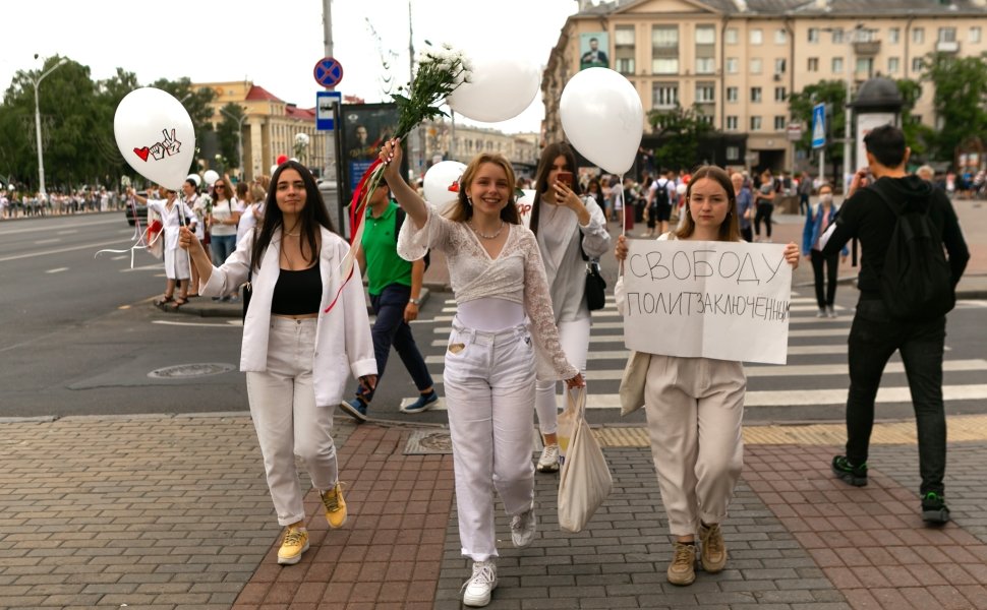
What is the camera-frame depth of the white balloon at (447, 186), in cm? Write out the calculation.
Opposite edges: (456, 161), (441, 213)
Real size across the view: about 35.6 cm
Size in the image = sqrt((456 - 441)^2 + (213 - 161)^2) = 54 px
Focal length: about 950 px
Depth = focal length * real size / size in the image = 950 * 35.6 / 54 = 626.3 cm
